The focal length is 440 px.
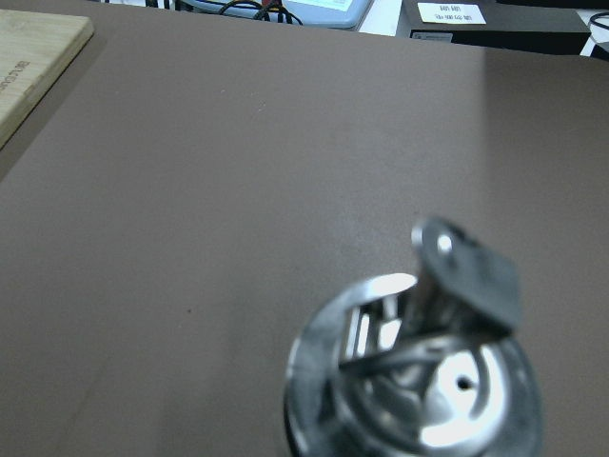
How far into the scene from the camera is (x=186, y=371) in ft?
0.823

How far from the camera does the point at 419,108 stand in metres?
0.394

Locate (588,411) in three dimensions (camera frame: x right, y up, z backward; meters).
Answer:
(0.156, -0.102, -0.242)

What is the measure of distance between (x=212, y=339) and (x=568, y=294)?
22.9 centimetres

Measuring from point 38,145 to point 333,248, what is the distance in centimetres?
25.7

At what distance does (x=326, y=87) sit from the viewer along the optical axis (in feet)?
1.347

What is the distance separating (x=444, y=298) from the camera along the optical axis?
126 millimetres

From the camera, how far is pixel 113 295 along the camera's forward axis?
0.279 m

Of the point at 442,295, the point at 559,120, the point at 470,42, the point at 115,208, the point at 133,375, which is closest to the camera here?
the point at 442,295

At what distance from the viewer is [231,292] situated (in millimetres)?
281

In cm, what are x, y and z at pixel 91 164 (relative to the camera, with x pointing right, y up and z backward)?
(-16.8, 5.0, -34.6)

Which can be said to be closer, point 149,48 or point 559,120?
point 559,120

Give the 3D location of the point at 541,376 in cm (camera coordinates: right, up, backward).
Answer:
(13.6, -8.6, -25.3)

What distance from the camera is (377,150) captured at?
361 mm

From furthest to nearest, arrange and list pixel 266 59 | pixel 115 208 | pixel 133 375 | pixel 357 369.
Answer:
1. pixel 266 59
2. pixel 115 208
3. pixel 133 375
4. pixel 357 369

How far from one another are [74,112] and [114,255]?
0.163 metres

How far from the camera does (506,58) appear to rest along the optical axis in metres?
0.442

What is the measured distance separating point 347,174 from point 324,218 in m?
0.048

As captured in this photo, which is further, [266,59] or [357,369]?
[266,59]

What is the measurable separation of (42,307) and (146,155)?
0.139 m

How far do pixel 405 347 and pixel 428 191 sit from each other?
20.9cm

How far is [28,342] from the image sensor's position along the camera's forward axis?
26.0 cm
